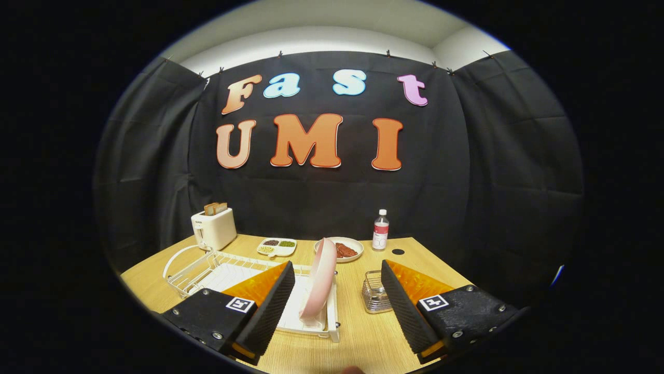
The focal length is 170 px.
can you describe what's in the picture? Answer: a fisheye view shows two gripper fingers over a wooden table with a toaster, a dish rack, a bottle and some plates of food, in front of a black curtain with colourful letters spelling "fast umi".
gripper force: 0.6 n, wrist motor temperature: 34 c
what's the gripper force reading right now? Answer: the gripper force reads 0.6 n.
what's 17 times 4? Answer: it's 68
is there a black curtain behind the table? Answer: yes, a black curtain hangs behind the table.
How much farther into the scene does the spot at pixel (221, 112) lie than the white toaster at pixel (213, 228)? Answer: It's 25.2 centimeters farther away.
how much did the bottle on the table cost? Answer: i can't tell the price of the bottle from a photo.
